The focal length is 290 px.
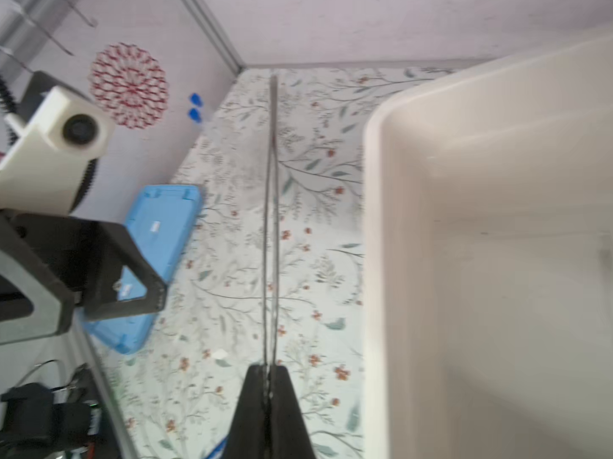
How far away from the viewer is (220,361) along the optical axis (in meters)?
0.41

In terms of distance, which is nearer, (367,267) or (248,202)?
(367,267)

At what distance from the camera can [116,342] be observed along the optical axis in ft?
1.67

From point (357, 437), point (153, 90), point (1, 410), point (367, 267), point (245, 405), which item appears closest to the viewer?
point (245, 405)

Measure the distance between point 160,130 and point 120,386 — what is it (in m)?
0.55

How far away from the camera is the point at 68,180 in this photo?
0.542 ft

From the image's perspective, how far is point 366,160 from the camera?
0.756 ft

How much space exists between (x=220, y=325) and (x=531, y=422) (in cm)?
36.0

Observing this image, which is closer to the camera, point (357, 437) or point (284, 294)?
point (357, 437)

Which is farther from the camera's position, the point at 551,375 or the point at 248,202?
the point at 248,202

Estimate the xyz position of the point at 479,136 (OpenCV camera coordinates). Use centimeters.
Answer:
(14.2, -7.4, 25.8)

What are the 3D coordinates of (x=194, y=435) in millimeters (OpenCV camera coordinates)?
(-156, 265, 379)

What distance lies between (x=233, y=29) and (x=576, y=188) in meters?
0.71

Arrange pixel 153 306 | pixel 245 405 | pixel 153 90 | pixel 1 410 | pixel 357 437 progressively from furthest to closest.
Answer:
pixel 153 90 → pixel 1 410 → pixel 357 437 → pixel 153 306 → pixel 245 405

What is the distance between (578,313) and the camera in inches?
11.20

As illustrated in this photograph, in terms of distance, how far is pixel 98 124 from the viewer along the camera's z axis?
0.534 feet

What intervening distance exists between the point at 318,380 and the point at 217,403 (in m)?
0.15

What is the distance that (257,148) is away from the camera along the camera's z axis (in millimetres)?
567

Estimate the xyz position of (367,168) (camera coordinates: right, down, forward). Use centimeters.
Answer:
(4.6, -4.5, 22.8)

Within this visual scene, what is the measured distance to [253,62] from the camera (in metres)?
0.74

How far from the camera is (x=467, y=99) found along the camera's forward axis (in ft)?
0.76

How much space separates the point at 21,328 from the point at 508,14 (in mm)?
565

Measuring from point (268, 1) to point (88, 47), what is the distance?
38.1 centimetres
